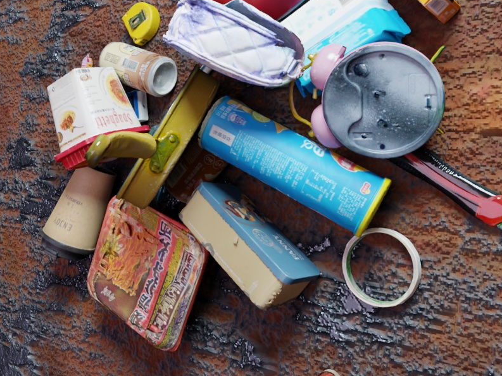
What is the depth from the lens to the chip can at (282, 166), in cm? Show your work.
Edges: (205, 117), (377, 210)
Physical span across the view ~ 21.9 cm
Span in the image = sqrt((377 - 205)**2 + (210 - 117)**2) = 196 px
Focal length ~ 580 px
Depth = focal length * physical span / span in the image = 580 * 21.9 / 196 = 64.8 cm
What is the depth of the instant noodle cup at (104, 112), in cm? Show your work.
Edges: (55, 160), (136, 115)
Physical span across the view ~ 13.3 cm
Span in the image = sqrt((136 - 55)**2 + (160 - 115)**2) = 93 px
Depth = focal length * physical span / span in the image = 580 * 13.3 / 93 = 82.9 cm
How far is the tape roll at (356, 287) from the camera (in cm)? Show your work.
Edges: (381, 227), (381, 307)
Physical span across the view ~ 8.8 cm
Span in the image = 307 - 227 = 80 px
Depth = focal length * physical span / span in the image = 580 * 8.8 / 80 = 63.8 cm
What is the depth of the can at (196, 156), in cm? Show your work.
Edges: (229, 99), (171, 194)
Physical span across the view ~ 14.7 cm
Span in the image = sqrt((229 - 171)**2 + (194 - 99)**2) = 111 px
Depth = focal length * physical span / span in the image = 580 * 14.7 / 111 = 76.8 cm
